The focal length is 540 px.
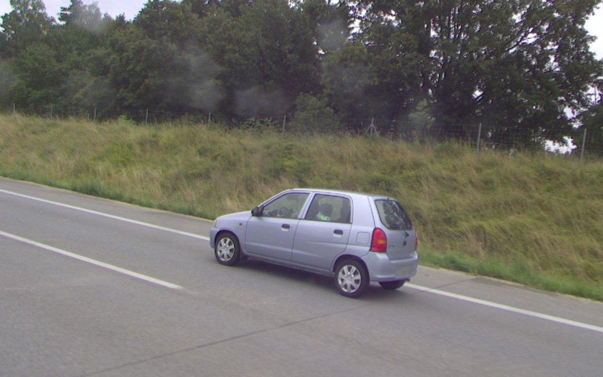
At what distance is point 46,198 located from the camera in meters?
16.5

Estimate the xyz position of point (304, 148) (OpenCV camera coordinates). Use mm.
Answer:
(153, -1652, 23134)

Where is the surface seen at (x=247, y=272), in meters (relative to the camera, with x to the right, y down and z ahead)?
(-0.82, 1.25, 8.40)

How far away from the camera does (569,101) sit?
27322 mm

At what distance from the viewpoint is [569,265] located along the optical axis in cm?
1411

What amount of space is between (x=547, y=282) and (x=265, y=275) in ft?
21.7

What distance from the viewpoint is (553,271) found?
13975 mm

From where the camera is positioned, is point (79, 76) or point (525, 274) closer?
point (525, 274)

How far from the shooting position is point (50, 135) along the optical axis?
108 feet

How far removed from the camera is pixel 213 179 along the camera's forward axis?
23464 mm

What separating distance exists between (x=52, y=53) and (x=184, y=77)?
21.2 metres

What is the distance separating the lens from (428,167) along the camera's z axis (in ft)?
64.2

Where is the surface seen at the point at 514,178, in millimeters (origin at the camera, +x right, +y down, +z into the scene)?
(7334, -325, 17886)

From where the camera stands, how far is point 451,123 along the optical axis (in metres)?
26.6

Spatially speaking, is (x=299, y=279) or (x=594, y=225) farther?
(x=594, y=225)

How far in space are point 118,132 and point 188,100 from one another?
10612 millimetres

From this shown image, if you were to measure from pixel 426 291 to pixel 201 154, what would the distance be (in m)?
20.1

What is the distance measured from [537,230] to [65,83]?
4820cm

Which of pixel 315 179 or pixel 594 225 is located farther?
pixel 315 179

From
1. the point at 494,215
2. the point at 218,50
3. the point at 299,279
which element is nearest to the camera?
the point at 299,279

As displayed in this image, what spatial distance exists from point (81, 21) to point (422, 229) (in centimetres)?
5902

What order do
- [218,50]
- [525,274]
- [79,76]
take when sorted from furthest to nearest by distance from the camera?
1. [79,76]
2. [218,50]
3. [525,274]

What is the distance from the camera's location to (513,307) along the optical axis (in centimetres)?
822
